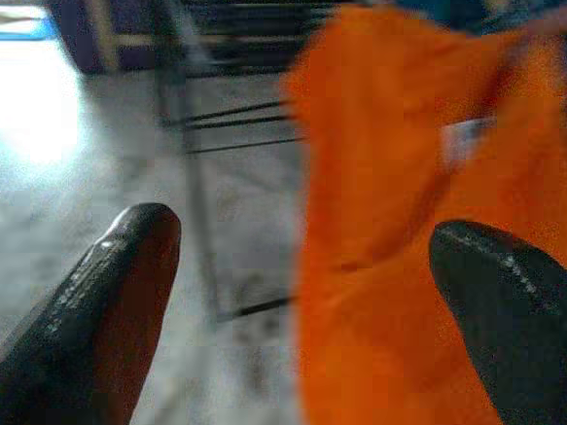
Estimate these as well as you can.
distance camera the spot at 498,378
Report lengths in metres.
0.07
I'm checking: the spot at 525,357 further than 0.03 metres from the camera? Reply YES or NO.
YES
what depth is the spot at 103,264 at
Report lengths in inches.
3
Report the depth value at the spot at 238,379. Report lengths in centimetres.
76
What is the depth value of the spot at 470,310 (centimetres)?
8
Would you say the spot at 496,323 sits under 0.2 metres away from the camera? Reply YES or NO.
YES
